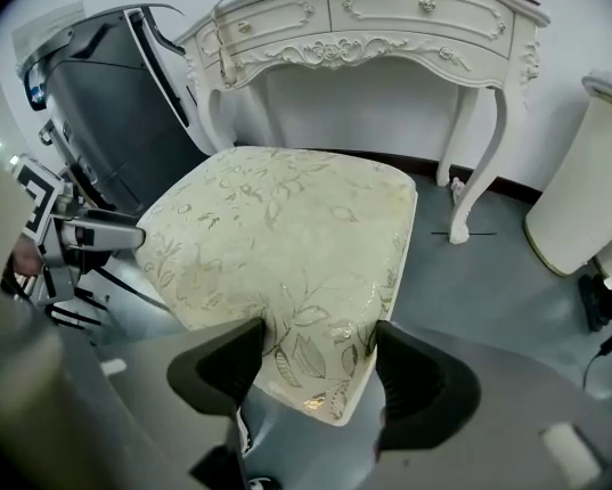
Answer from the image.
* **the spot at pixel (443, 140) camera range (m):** 0.595
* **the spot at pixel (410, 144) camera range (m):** 0.688
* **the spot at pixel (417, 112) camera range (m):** 0.556
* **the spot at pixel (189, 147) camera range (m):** 0.595
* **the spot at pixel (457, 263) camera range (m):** 0.498
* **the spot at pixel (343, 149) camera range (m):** 0.855
